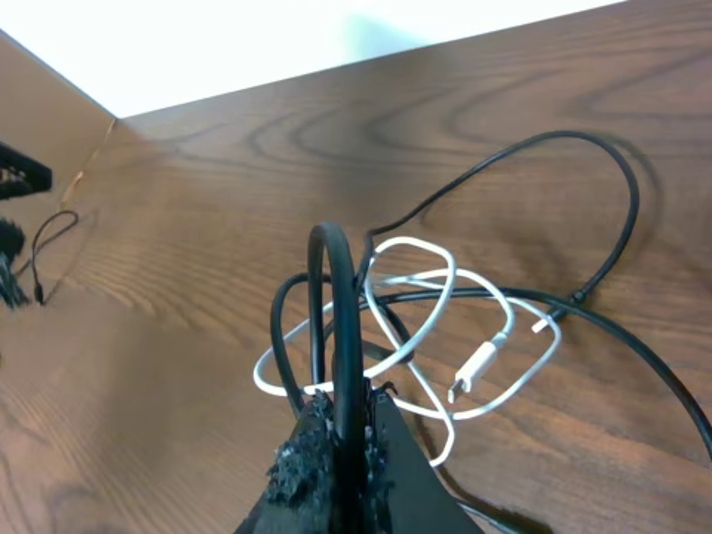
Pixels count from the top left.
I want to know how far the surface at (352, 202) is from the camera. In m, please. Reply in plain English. From the lens, the surface at (352, 202) is about 0.451 m away.
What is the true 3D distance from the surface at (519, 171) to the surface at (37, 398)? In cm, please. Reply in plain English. The straight-line distance between the surface at (519, 171) and the surface at (37, 398) is 64.8 cm.
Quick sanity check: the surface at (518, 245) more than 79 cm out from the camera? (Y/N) N
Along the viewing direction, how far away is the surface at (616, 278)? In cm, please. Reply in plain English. The distance from the camera to the surface at (616, 278) is 29.0 cm.
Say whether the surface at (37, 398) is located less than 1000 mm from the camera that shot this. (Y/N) Y
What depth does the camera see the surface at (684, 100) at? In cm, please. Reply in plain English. The surface at (684, 100) appears at a camera distance of 31.8 cm.
